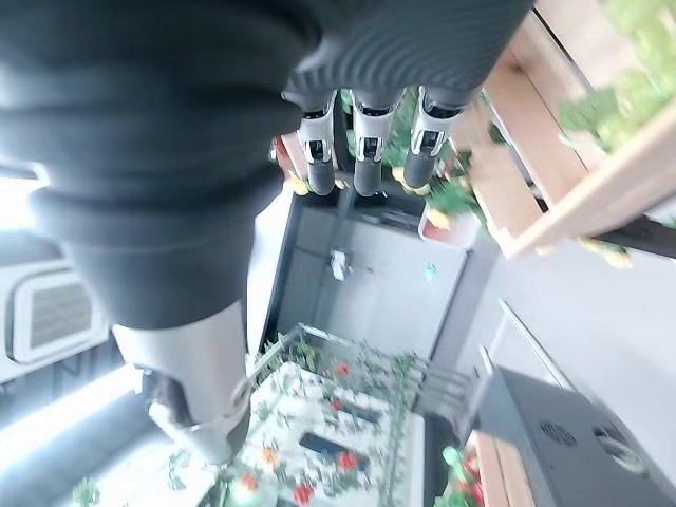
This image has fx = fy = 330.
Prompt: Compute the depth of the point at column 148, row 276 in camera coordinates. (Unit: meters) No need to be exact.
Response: ~0.07 m

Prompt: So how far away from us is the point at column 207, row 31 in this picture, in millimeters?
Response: ~47 mm

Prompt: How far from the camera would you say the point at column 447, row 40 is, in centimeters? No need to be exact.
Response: ~8 cm

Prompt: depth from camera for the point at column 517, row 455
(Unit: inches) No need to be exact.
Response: ~43 in

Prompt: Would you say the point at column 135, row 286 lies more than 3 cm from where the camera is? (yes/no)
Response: Yes

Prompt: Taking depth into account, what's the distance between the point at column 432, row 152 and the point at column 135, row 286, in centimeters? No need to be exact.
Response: ~15 cm

